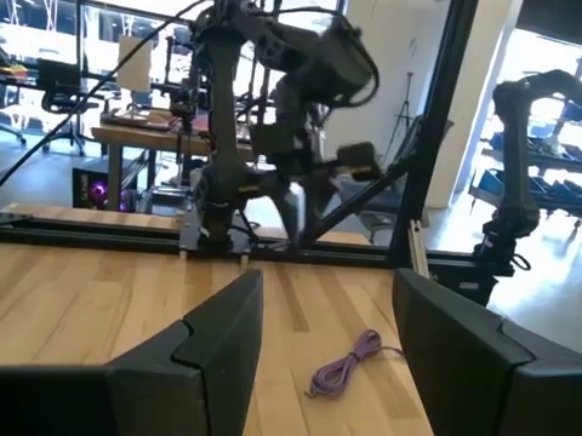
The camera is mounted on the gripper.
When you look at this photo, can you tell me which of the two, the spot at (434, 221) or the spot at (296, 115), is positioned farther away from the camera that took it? spot at (434, 221)
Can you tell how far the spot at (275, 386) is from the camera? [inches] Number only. 16.7
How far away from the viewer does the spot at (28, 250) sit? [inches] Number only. 24.4
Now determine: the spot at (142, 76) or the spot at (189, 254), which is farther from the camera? spot at (142, 76)
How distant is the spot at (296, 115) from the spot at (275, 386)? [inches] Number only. 11.8
